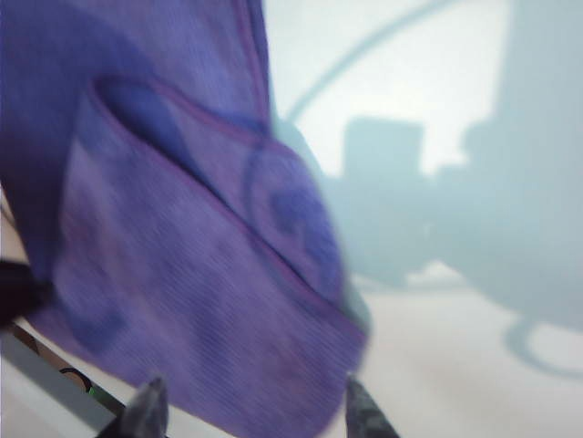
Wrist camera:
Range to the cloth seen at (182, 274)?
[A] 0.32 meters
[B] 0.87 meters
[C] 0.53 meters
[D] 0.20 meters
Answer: D
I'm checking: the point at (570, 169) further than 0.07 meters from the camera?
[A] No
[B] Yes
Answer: B
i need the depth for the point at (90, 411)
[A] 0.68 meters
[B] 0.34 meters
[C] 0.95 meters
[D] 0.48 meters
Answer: B
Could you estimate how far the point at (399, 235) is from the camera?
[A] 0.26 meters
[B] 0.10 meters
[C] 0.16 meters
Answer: C
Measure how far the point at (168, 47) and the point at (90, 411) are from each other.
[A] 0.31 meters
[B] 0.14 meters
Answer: A
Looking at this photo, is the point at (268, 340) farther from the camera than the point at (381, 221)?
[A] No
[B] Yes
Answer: B
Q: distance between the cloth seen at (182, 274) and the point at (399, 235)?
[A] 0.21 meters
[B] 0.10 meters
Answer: B
